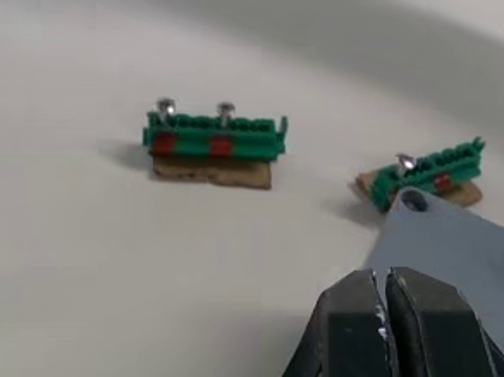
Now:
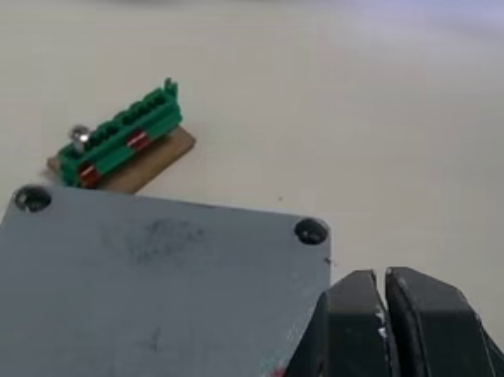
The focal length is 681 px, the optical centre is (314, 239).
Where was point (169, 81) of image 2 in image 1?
[478, 139]
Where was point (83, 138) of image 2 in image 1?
[407, 164]
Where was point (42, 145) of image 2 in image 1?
[351, 161]
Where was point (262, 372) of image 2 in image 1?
out of view
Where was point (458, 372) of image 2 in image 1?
on the gripper
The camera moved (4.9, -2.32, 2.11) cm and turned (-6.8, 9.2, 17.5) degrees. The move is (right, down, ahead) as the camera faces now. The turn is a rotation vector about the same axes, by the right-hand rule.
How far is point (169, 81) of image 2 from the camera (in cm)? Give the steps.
In image 1: (478, 139)
Lens distortion: small
Without the rotation = (478, 139) rotated by (6.8, -9.2, -17.5) degrees = (320, 30)
Parallax in x = 320 - 169 = 151 px
Pixels from centre = 320 - 314 = 6 px
Depth = (focal length × move right - pixels from centre × move ahead) / parallax = (681 × 4.9 - 6 × 2.11) / 151 = (3336.9 - 12.66) / 151 = 3324.24 / 151 = 22.0 cm
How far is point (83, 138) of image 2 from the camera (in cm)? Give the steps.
In image 1: (407, 164)
Lens distortion: small
Without the rotation = (407, 164) rotated by (6.8, -9.2, -17.5) degrees = (260, 74)
Parallax in x = 260 - 83 = 177 px
Pixels from centre = 260 - 314 = -54 px
Depth = (focal length × move right - pixels from centre × move ahead) / parallax = (681 × 4.9 - (-54) × 2.11) / 177 = (3336.9 - (-113.94)) / 177 = 3450.84 / 177 = 19.5 cm
